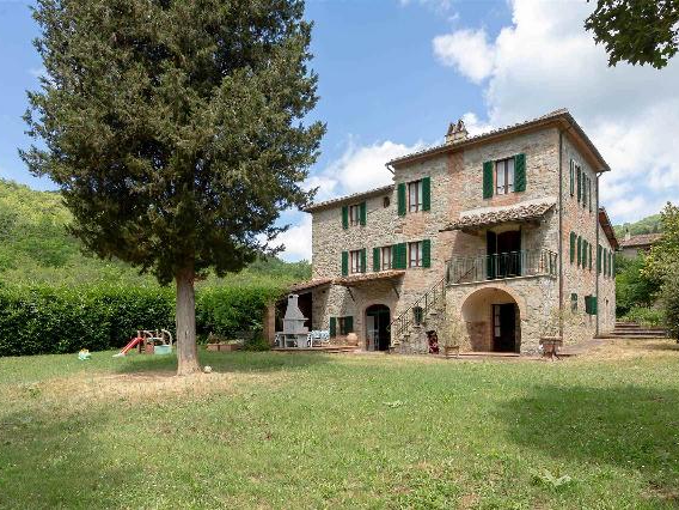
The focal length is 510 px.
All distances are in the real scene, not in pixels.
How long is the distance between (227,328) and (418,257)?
1075 centimetres

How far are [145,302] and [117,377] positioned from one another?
1373 cm

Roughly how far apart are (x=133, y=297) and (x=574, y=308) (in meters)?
20.9

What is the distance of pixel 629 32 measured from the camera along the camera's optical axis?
554cm

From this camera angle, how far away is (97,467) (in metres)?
5.58

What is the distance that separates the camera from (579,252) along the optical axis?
22.3 meters

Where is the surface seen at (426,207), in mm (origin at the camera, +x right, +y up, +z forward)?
(4094, 2227, 24092)

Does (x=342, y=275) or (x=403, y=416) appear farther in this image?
(x=342, y=275)

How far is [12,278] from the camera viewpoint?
35.2 meters

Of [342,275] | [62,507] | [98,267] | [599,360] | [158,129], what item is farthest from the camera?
[98,267]

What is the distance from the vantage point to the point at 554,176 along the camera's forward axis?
19724 millimetres

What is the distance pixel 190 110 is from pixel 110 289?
16.9m

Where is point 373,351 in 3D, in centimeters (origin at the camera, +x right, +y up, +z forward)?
(170, -478, 2541)

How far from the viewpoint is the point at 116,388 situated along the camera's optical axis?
11561 mm

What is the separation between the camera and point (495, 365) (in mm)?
15533

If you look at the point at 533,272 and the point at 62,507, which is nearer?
the point at 62,507

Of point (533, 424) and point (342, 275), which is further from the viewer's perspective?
point (342, 275)

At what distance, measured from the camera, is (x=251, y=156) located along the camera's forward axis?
39.3 ft

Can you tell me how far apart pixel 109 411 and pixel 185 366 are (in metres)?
4.27

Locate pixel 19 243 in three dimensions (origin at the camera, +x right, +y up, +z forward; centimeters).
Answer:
(-2662, 95, 4310)

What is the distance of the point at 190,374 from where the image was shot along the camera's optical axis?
13.1 metres

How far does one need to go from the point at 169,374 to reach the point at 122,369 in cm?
260

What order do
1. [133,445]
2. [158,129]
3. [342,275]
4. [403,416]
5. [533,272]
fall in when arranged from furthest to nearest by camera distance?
[342,275] → [533,272] → [158,129] → [403,416] → [133,445]
